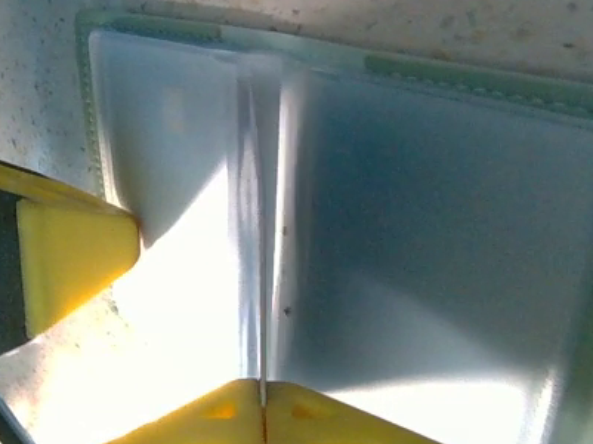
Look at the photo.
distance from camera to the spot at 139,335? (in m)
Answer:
0.204 m
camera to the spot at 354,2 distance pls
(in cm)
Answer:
10.9 cm
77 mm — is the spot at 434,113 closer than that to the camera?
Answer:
no
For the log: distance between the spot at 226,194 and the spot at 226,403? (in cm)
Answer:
6.8 cm
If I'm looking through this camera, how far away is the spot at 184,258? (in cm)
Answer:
16.2 cm
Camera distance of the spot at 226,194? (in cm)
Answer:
14.2 cm
